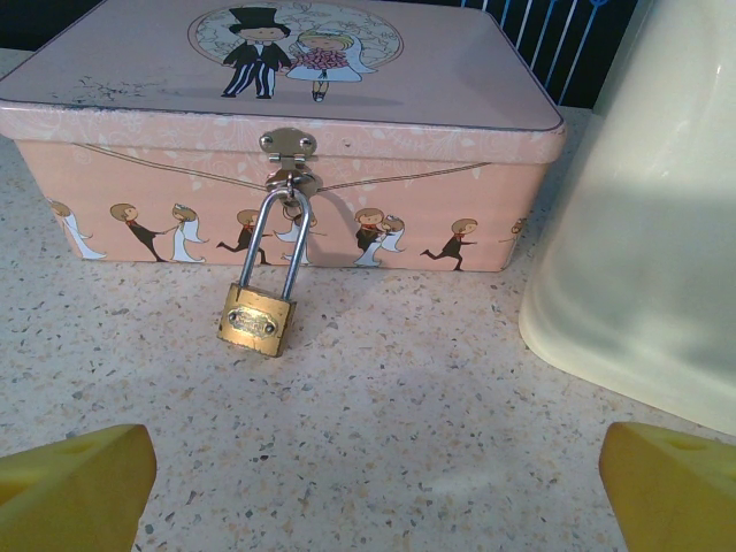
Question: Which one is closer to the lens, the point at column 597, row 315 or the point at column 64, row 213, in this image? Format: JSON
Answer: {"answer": "point at column 597, row 315"}

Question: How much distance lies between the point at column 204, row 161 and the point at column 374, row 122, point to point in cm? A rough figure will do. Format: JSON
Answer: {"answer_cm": 7}

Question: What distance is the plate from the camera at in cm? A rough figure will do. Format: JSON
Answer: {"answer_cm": null}

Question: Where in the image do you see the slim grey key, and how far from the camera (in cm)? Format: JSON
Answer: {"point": null, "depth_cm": null}

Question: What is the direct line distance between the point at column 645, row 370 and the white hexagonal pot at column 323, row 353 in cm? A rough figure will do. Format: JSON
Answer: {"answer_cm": null}

